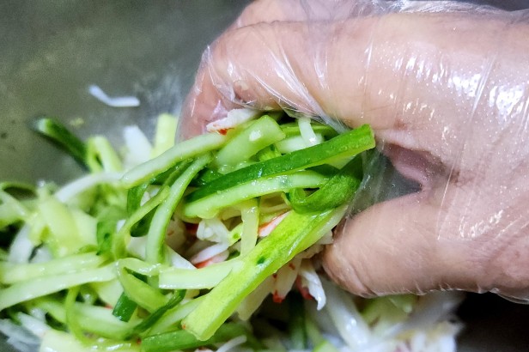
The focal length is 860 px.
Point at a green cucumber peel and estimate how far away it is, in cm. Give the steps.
Position in the image: (293, 160)
Edges: (186, 198), (372, 136)
Size in the image = √((372 − 186)² + (198 − 136)²) = 196 px
Real size ≈ 6.3 cm
Distance from the camera = focal length × real size / size in the image = 860 × 6.3 / 196 = 27.6 cm
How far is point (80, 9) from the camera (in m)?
0.360
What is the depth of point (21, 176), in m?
0.366
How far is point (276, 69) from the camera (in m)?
0.282
